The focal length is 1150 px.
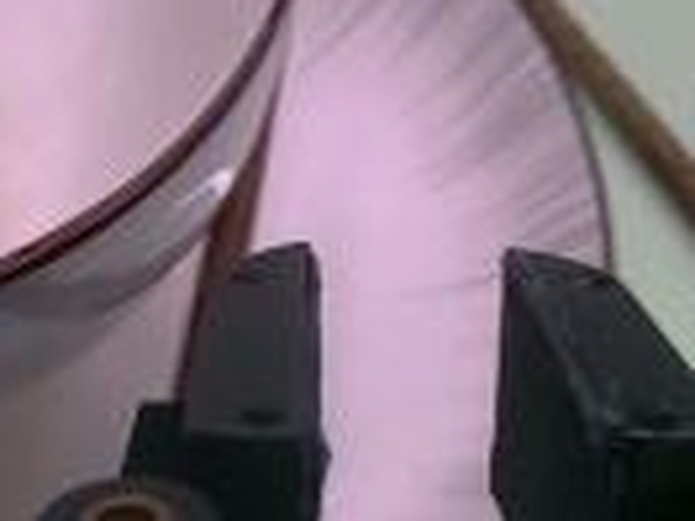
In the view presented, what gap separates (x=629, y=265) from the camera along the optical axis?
194 millimetres

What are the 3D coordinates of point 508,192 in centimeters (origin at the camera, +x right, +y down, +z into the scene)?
(2.4, -1.0, 17.4)

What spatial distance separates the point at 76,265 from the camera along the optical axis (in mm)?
110

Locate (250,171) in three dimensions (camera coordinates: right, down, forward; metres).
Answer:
(-0.016, -0.014, 0.185)

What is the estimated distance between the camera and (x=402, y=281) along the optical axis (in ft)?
0.579

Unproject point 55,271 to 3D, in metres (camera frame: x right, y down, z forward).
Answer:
(-0.028, 0.001, 0.107)

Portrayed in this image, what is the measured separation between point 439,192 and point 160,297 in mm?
46

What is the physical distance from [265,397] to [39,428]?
93 mm

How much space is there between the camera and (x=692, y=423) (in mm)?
76

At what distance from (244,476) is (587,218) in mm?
98

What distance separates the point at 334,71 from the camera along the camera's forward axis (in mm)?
192

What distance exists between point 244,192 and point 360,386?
3.8cm

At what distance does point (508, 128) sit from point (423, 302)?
2.9 centimetres

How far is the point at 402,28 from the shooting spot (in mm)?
190

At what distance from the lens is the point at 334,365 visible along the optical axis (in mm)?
170

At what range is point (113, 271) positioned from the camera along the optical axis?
119 millimetres

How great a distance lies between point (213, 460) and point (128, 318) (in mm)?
100

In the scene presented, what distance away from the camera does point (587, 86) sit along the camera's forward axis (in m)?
0.212
